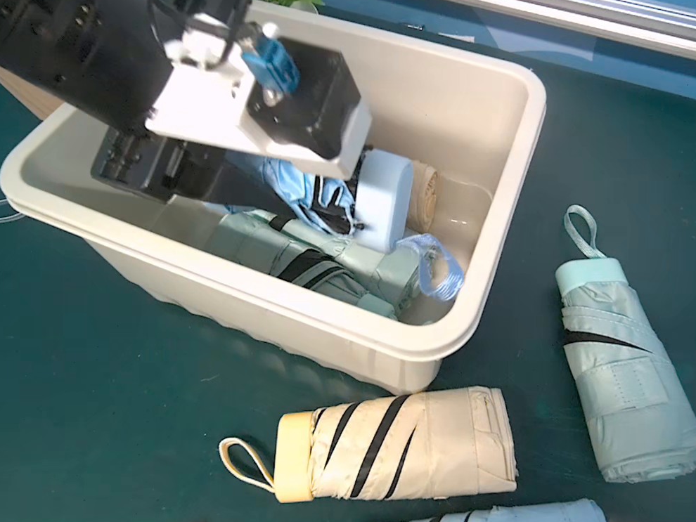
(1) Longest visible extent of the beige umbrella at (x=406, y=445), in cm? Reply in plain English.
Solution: Approximately 20.4 centimeters.
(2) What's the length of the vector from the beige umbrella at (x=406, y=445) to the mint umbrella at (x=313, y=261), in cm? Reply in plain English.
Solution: Best guess: 14.4 centimeters.
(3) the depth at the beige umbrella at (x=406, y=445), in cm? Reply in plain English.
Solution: That's 31.2 centimeters.
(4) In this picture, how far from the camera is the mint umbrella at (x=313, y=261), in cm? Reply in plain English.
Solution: That's 36.0 centimeters.
